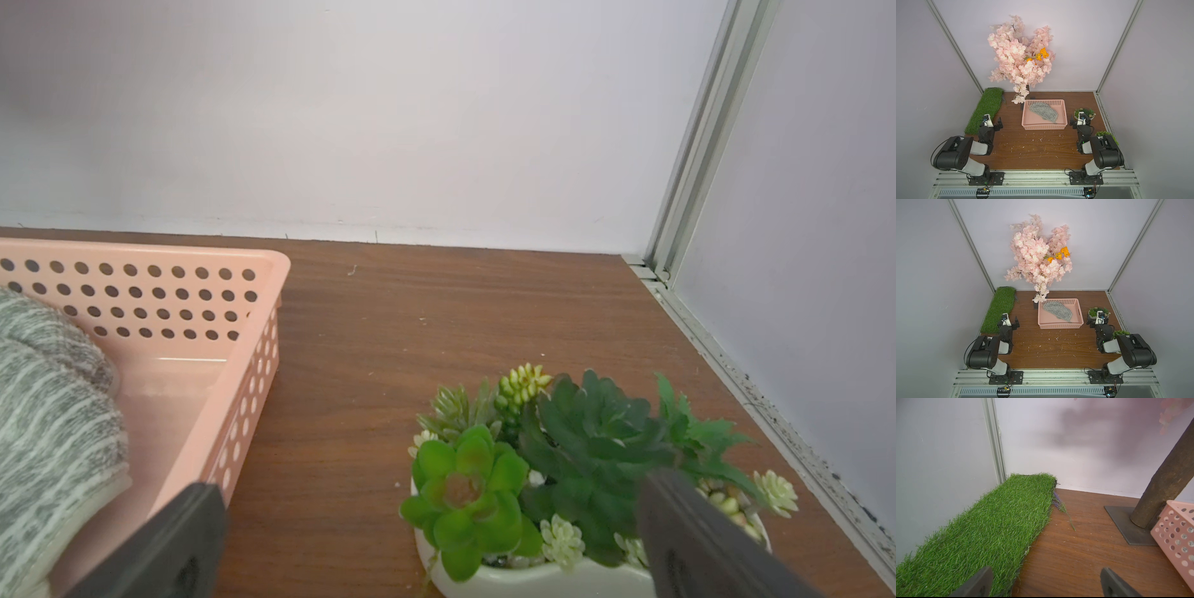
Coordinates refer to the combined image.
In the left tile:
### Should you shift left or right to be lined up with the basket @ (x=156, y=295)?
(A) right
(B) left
(B)

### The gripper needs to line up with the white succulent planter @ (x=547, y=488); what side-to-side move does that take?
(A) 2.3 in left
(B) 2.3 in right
(B)

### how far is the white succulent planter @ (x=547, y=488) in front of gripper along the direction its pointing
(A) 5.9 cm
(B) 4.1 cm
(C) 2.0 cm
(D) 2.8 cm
(A)

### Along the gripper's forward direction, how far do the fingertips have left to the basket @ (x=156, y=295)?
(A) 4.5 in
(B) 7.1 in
(B)

